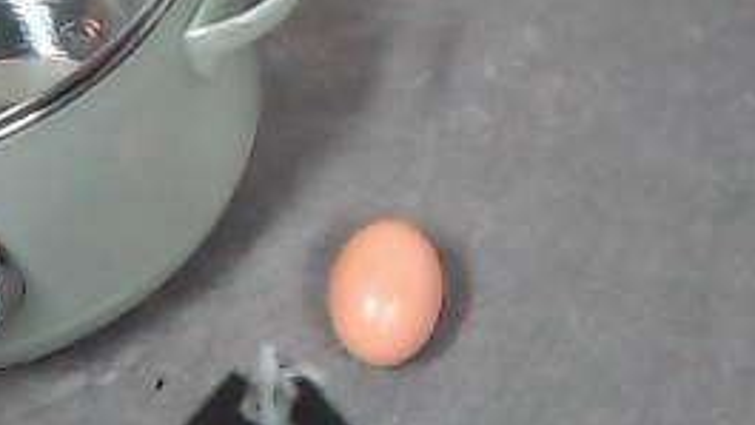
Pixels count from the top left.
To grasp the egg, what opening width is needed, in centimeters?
4.2cm
